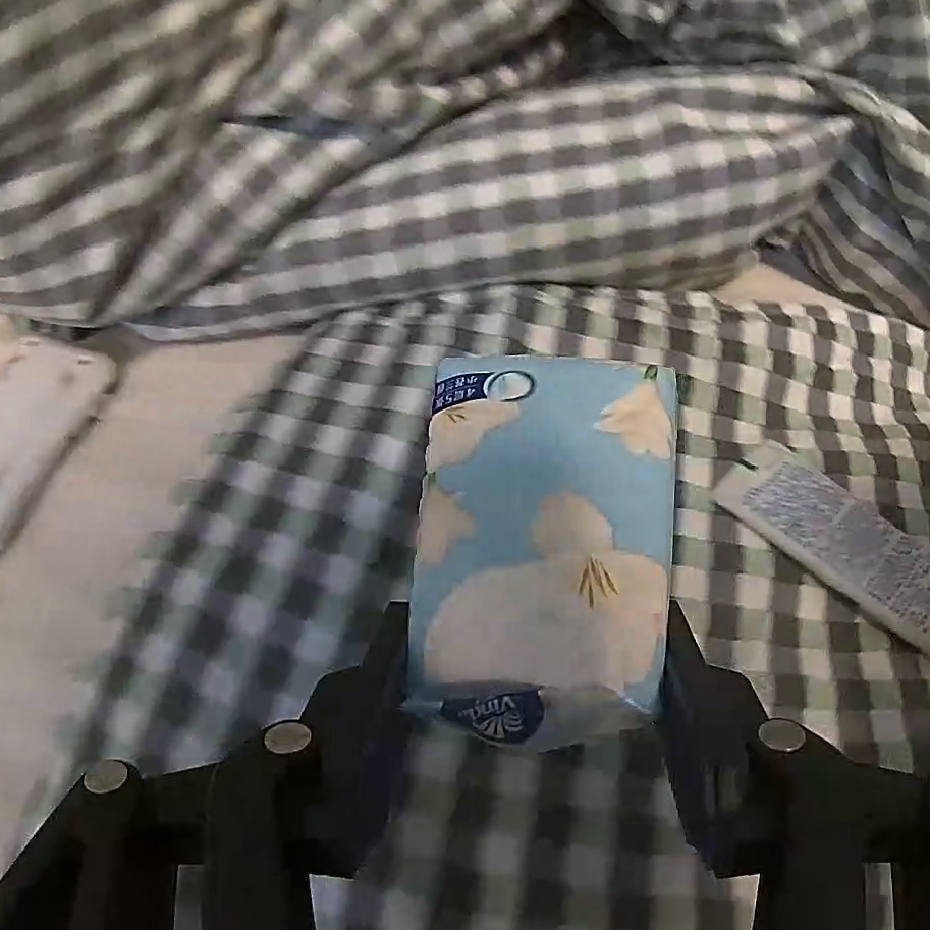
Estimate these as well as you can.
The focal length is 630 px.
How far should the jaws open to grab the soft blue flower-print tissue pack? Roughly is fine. The soft blue flower-print tissue pack is approximately 0.04 m in width.
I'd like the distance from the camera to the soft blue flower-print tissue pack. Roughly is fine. Looking through the camera, the soft blue flower-print tissue pack is about 0.10 m away.
